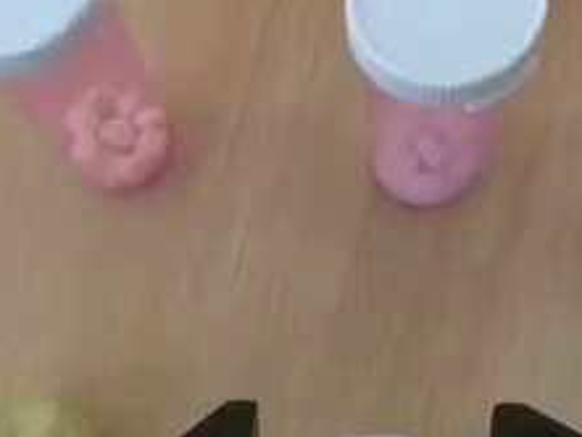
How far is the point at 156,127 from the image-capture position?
17.3 centimetres

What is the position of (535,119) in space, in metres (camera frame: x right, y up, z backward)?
(0.049, 0.020, -0.173)

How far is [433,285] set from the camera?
16.6 centimetres

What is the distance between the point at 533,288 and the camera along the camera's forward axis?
0.535 feet

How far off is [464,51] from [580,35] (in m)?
0.076

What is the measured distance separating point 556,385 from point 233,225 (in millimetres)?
71

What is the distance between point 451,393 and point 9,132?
10.9cm

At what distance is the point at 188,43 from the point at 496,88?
0.092m

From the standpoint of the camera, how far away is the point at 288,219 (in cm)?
17.4

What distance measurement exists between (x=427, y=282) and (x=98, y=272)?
0.067 m

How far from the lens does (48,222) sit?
18.1 cm

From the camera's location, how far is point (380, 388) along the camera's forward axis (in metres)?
0.162

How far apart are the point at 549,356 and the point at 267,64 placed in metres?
0.083

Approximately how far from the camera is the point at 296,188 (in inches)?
6.91

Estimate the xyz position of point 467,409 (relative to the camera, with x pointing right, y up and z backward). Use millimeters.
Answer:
(33, -36, -159)

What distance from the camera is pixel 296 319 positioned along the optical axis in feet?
0.551

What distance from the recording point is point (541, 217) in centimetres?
16.7

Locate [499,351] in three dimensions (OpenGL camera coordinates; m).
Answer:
(0.040, -0.025, -0.161)
